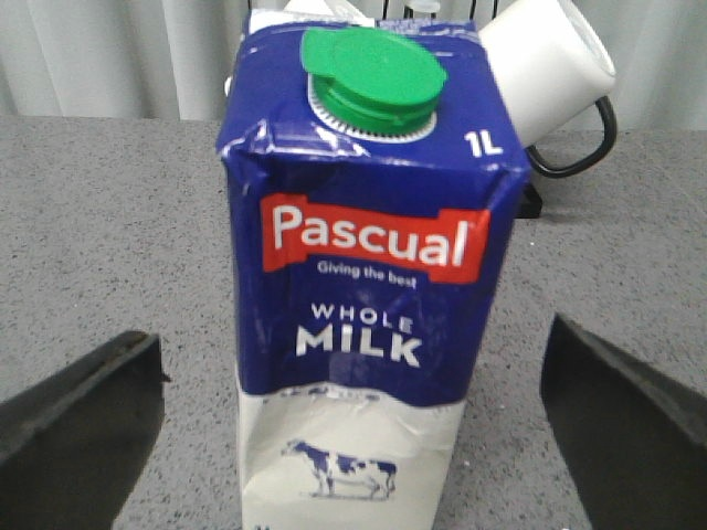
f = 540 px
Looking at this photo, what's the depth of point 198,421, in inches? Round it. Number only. 11
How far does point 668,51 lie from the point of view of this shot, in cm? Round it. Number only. 54
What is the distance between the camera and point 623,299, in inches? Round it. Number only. 14
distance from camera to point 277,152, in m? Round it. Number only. 0.12
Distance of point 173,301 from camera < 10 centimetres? No
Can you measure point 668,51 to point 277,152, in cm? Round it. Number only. 56
